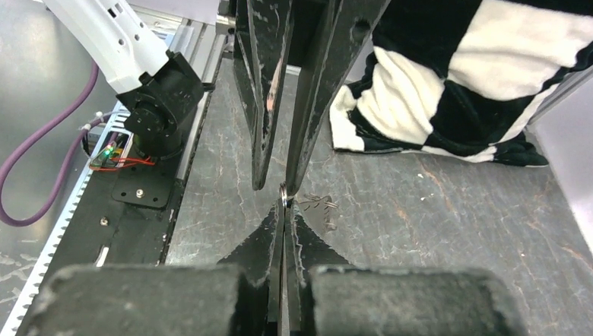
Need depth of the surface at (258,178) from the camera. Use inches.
6.1 inches
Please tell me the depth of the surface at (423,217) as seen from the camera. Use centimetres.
53.2 centimetres
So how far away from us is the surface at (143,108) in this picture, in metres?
0.351 metres
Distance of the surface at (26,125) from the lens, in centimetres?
43.5 centimetres
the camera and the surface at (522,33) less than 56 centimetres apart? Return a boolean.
true
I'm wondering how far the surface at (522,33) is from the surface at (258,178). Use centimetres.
41.8 centimetres
